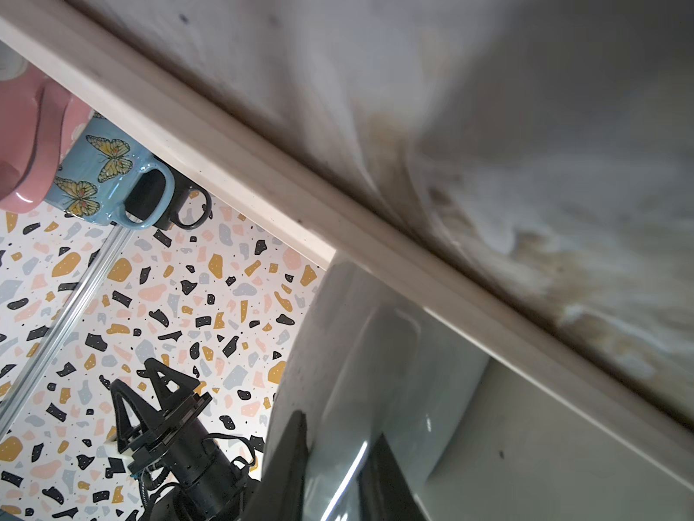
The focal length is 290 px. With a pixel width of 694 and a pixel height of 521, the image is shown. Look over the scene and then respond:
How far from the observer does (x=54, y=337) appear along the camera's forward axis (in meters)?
0.713

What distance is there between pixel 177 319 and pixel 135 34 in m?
0.840

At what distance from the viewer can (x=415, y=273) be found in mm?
81

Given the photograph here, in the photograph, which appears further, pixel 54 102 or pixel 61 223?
pixel 61 223

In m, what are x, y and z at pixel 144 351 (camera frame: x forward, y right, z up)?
(0.765, -0.551, -0.231)

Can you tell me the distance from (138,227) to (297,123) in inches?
14.72

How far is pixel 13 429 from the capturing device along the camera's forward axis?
71.9 cm

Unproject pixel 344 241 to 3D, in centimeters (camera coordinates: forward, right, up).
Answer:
(7.9, -0.1, 0.5)

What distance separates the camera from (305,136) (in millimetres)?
69

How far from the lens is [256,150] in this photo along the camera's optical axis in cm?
7.9

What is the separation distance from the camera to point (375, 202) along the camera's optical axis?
8.1 cm

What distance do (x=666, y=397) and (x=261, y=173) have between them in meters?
0.121

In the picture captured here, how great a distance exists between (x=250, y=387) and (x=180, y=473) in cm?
44.0

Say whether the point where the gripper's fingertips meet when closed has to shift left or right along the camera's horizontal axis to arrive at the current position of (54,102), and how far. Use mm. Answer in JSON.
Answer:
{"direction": "left", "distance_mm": 226}

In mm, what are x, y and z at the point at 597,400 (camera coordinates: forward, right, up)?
(85, 69, -36)

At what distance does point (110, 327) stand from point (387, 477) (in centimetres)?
95.0

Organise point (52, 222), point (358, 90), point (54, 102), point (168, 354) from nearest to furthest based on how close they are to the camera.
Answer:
1. point (358, 90)
2. point (54, 102)
3. point (52, 222)
4. point (168, 354)

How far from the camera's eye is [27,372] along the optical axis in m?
0.702

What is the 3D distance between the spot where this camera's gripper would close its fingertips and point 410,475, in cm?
3.5

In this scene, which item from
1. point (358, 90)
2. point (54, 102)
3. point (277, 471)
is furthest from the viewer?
point (54, 102)

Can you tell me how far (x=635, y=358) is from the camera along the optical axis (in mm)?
71

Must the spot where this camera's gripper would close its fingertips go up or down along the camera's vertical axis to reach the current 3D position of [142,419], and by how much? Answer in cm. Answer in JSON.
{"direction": "down", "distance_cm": 13.1}

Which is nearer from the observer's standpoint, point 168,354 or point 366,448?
point 366,448

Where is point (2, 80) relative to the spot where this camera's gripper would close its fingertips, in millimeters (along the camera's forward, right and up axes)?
(104, -245, 172)

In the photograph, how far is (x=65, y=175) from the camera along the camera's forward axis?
28.9cm

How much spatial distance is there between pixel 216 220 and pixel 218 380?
413 mm

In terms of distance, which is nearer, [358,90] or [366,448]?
[358,90]
